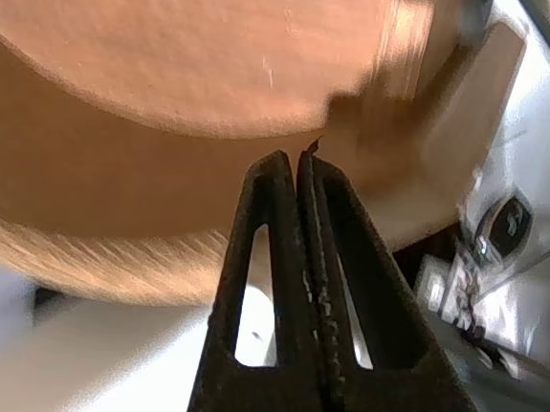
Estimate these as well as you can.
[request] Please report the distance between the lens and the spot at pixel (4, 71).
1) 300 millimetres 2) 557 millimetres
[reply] 1
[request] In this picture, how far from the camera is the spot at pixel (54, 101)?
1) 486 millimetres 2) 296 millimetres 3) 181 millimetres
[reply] 2
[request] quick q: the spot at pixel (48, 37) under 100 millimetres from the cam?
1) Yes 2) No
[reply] 2
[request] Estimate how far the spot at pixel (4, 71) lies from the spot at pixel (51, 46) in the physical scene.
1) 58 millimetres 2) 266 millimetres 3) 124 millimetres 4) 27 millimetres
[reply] 4
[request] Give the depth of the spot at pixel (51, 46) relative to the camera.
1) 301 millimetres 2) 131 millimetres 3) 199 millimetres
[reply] 1
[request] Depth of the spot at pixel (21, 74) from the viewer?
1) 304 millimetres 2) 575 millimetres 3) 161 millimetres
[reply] 1
